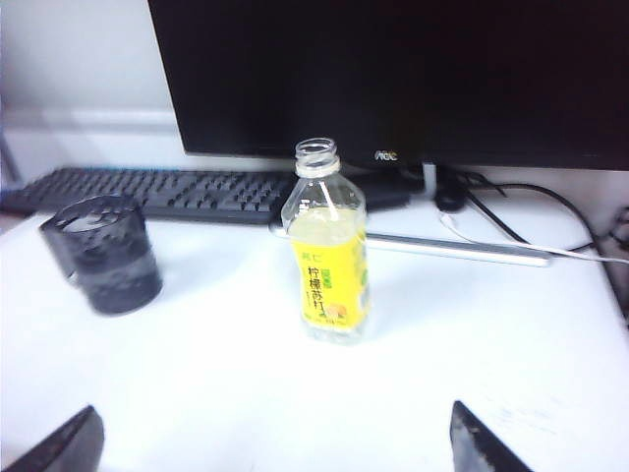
Input: What's the range from the camera to pixel (256,389)? A rough figure will do. Answer in a sentence.
Output: From where the picture was taken, pixel (256,389) is about 35 cm away.
Input: Which is nearer to us in this shot, pixel (297,228) or pixel (433,98)? Answer in a sentence.
Output: Looking at pixel (297,228) and pixel (433,98), the camera sits closer to pixel (297,228).
Input: Would pixel (206,418) be farther from the viewpoint than pixel (527,128)? True or false?
Output: False
Input: Guess how far pixel (435,129) is from the lens. A rough figure will do. Answer in a sentence.
Output: Pixel (435,129) sits 47 cm from the camera.
